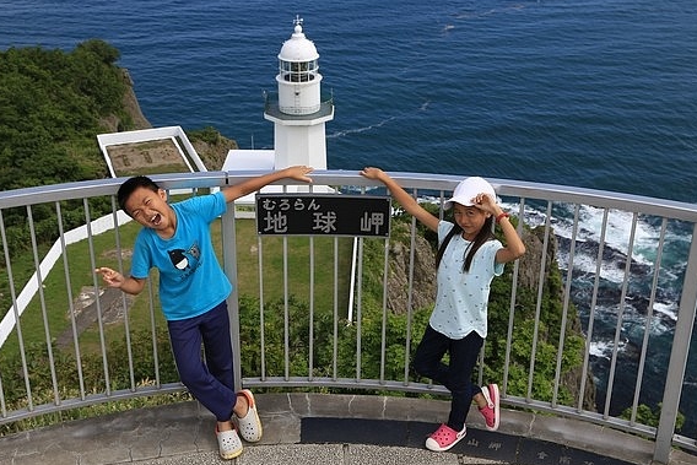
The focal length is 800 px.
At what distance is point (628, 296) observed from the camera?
29882 mm

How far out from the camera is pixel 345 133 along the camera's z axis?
45733 mm

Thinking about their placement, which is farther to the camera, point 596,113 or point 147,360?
point 596,113

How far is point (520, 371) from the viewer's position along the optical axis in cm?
798

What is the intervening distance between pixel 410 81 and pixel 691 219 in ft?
164

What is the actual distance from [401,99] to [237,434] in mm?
46428

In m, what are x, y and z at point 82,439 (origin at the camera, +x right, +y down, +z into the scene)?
(-1.59, 1.24, 4.77)

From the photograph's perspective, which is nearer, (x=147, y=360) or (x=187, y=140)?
(x=147, y=360)

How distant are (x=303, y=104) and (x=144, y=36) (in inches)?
1476

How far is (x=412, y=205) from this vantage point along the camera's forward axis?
13.9ft

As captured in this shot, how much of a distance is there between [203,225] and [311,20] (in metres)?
66.3

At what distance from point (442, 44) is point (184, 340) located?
5906cm

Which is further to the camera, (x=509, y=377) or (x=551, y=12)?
(x=551, y=12)

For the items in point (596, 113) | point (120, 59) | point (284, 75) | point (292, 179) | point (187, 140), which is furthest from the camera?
point (120, 59)

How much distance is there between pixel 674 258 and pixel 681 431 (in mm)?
13542

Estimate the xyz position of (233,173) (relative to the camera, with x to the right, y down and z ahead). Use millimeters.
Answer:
(-625, -321, 4342)

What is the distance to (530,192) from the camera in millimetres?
4414

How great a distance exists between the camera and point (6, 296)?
21.3m

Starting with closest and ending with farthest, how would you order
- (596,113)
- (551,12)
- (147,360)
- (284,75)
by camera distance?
(147,360) → (284,75) → (596,113) → (551,12)

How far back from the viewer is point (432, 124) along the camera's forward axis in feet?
153

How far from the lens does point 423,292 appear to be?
77.7ft

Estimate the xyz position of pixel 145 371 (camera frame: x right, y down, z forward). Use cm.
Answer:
(-268, 183, 1051)

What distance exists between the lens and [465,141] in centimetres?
4407
